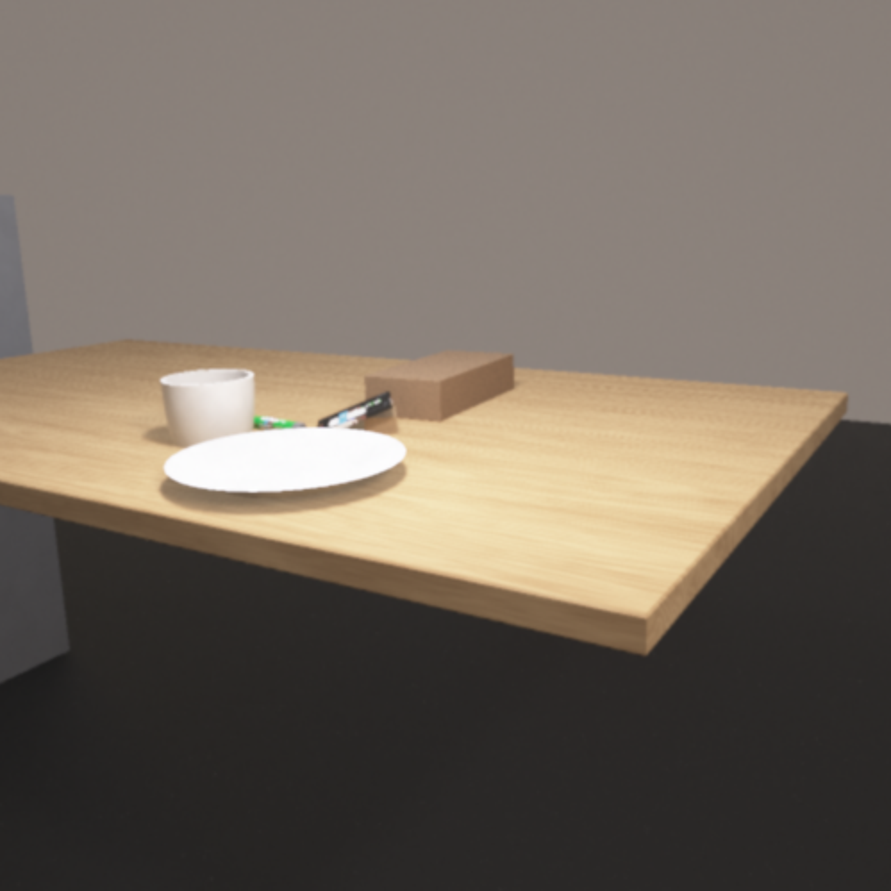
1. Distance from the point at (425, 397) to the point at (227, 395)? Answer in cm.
25.4 cm
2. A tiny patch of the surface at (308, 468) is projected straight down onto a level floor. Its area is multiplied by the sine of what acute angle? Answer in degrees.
90 degrees
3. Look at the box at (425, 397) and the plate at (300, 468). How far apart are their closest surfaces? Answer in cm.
15.9 cm
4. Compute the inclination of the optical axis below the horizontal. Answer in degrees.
14 degrees
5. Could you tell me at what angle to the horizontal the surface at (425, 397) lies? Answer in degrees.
90 degrees
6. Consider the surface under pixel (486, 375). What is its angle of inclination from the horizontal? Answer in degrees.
89 degrees
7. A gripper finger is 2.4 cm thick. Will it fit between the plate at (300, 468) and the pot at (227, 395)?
yes
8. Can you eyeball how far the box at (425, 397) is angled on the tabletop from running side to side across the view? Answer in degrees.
62 degrees
